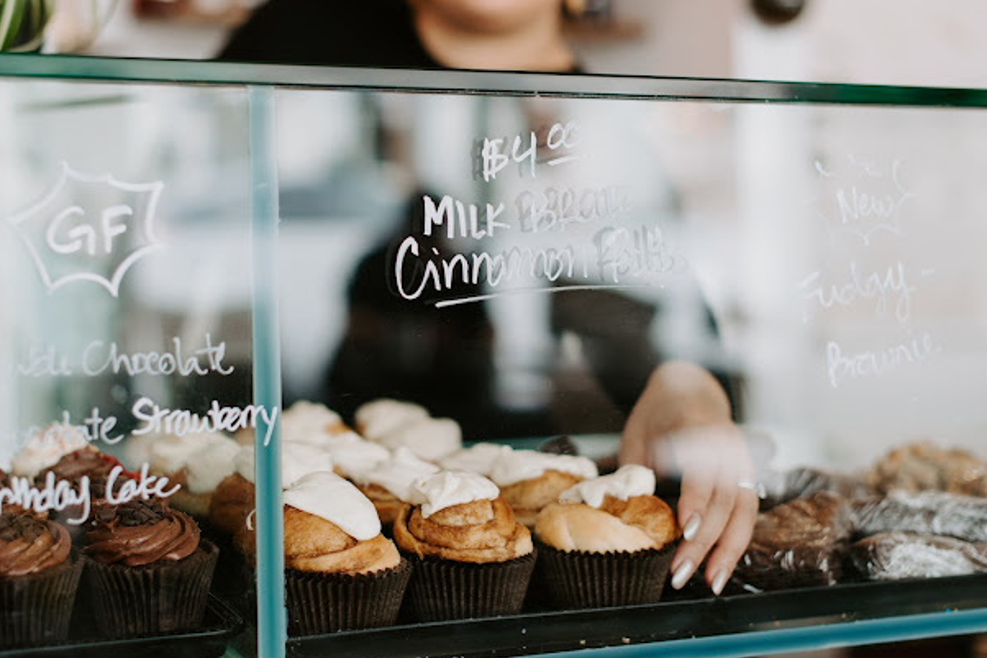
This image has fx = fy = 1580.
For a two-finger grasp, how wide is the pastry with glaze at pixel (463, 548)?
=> Approx. 6.8 cm.
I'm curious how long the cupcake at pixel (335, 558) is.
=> Approx. 9.1 cm.
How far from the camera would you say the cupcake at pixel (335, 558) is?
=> Approx. 88.2 cm.
